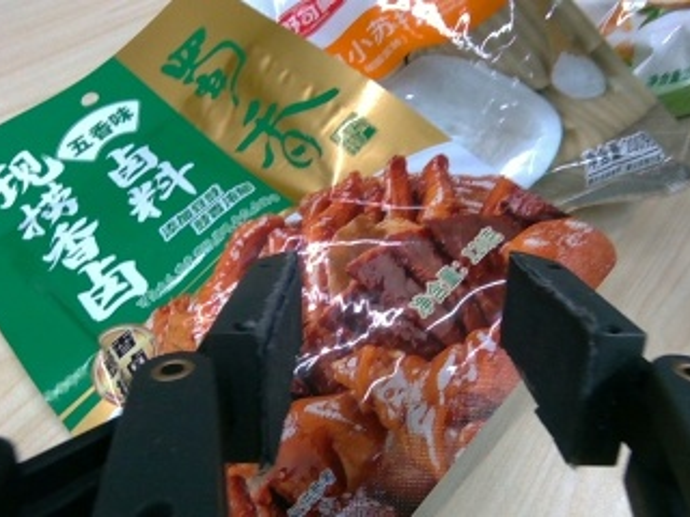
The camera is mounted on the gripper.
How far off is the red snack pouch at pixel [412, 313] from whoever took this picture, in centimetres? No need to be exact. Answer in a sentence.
From the lens, the red snack pouch at pixel [412, 313] is about 14 cm away.
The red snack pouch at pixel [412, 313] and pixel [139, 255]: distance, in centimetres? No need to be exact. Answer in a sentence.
distance from the red snack pouch at pixel [412, 313] to pixel [139, 255] is roughly 10 cm
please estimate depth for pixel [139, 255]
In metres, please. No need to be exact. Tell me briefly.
From the lens, pixel [139, 255] is about 0.17 m away.
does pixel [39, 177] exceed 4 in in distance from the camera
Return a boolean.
True
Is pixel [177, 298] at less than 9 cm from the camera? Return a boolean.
False
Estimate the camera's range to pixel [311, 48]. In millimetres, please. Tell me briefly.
Measured from the camera, pixel [311, 48] is 193 mm away.
